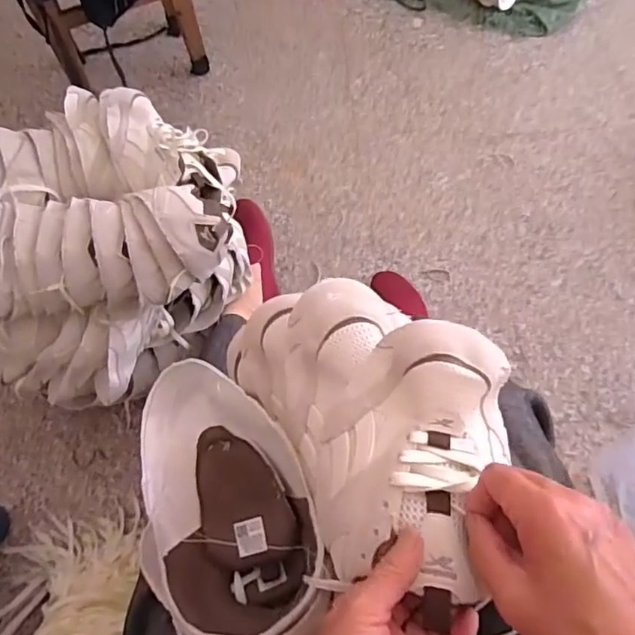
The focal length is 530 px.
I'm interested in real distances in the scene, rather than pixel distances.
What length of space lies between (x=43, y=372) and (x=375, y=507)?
1.898 ft

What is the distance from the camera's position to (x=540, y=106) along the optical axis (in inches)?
45.56

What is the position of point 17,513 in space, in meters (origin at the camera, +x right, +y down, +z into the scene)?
(-0.471, 0.304, 0.832)

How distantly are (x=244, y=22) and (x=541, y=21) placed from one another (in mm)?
733

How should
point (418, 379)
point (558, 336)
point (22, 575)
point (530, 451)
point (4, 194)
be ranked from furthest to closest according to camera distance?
point (558, 336)
point (22, 575)
point (4, 194)
point (530, 451)
point (418, 379)

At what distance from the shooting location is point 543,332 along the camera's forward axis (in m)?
0.942

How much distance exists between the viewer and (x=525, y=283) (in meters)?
0.984

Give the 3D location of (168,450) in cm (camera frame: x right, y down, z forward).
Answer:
(-12.9, 11.2, 45.8)

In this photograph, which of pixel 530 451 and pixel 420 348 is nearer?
pixel 420 348

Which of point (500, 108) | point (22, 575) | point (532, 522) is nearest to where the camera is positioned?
point (532, 522)

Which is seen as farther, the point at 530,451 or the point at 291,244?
the point at 291,244

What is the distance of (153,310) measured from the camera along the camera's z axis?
740mm

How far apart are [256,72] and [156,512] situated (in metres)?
1.070

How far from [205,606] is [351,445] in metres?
0.180

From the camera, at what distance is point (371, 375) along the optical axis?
0.402 m

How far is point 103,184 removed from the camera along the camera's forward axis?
2.283ft

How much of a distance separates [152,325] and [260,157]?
0.521m

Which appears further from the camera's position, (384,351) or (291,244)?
(291,244)

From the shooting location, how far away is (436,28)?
1.266 m

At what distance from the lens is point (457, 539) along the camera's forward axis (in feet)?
1.144

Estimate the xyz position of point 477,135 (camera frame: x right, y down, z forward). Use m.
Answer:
(0.344, -0.396, 1.123)

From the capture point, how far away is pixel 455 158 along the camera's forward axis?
43.19 inches

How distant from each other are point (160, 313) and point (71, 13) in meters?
0.666
